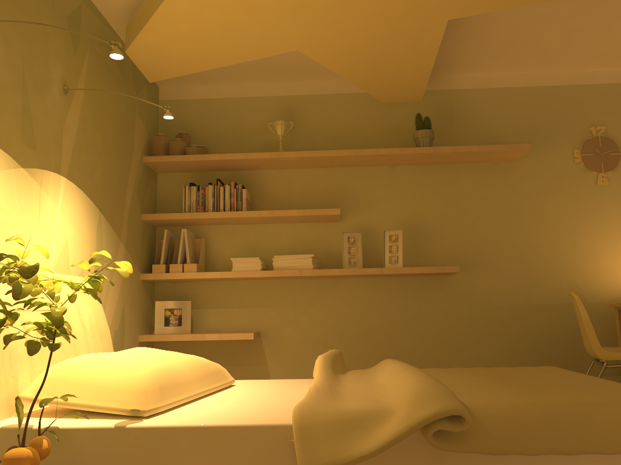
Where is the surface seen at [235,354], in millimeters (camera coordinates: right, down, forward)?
(-520, 849, 3737)

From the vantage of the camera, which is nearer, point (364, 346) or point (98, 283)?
point (98, 283)

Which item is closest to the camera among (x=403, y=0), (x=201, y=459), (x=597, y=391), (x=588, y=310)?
(x=201, y=459)

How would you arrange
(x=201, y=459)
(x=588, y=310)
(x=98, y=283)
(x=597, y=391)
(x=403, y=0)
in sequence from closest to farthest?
(x=201, y=459) < (x=98, y=283) < (x=597, y=391) < (x=403, y=0) < (x=588, y=310)

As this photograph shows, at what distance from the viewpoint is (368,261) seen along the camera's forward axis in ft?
12.4

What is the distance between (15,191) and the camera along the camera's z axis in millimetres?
2168

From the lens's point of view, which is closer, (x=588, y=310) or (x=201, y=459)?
(x=201, y=459)

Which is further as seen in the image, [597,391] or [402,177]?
[402,177]

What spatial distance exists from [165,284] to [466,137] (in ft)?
7.89

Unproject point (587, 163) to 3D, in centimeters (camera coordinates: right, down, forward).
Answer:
(196, -49, 381)

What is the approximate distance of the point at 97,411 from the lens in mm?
1684

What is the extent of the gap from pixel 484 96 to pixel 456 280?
4.49ft

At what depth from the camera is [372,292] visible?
3759mm

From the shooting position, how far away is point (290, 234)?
151 inches

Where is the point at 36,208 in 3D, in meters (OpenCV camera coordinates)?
(-1.18, -0.10, 2.32)

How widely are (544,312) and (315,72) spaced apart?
91.1 inches

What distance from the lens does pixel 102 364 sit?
186cm

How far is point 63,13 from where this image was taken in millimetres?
2609

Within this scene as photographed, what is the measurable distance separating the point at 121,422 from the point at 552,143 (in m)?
3.44

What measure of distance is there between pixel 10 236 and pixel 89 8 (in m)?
1.44

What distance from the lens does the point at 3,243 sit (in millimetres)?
2081

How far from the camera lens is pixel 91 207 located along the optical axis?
9.34 ft

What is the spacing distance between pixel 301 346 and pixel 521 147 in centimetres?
200
